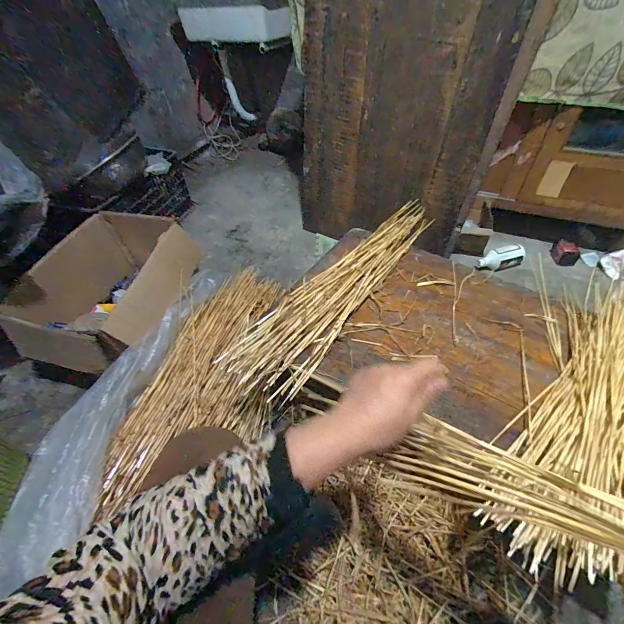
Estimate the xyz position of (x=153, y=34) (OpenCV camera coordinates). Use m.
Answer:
(-0.883, -1.553, 1.834)

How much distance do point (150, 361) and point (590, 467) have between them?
88.5cm

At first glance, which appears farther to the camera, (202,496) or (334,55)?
(334,55)

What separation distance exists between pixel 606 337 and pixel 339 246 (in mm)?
643

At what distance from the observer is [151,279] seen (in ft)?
3.106

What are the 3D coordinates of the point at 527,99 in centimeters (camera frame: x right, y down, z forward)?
(65.5, -64.4, 94.6)

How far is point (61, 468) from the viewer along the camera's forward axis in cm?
63.7

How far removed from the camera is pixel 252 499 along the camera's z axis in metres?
0.284

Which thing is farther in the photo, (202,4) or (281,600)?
(202,4)

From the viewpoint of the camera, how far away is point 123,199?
4.076 ft

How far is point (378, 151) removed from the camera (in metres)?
1.111

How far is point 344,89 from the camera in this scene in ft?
3.484

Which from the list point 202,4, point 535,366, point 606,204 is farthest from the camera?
point 202,4

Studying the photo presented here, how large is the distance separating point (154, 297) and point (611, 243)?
5.215 ft

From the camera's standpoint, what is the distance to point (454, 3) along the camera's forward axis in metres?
0.773

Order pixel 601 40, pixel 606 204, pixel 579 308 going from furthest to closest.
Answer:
pixel 606 204, pixel 601 40, pixel 579 308

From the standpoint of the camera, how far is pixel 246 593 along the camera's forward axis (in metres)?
0.643

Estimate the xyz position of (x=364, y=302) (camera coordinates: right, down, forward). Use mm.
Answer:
(126, -25, 772)

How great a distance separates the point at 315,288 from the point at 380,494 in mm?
482

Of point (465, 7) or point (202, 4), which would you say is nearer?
point (465, 7)

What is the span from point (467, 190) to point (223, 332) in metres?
0.871

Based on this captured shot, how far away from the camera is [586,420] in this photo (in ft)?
1.643

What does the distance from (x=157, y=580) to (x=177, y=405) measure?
0.561 meters
